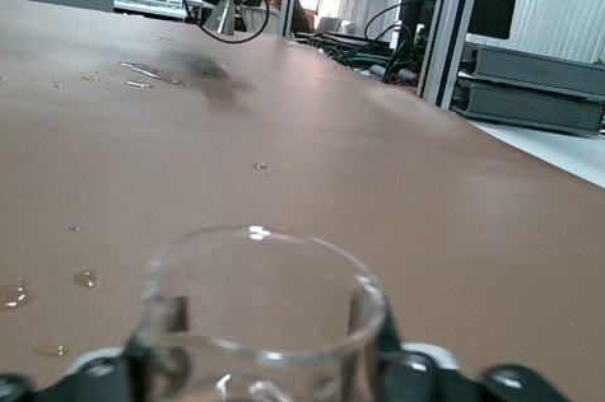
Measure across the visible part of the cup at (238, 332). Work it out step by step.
Real size ≈ 6.5 cm
Opposite edges: (138, 332), (378, 332)
Size in the image = 378 - 138 = 240 px
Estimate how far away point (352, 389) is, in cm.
15.3
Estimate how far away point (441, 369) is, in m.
0.112
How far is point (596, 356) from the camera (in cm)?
20.3
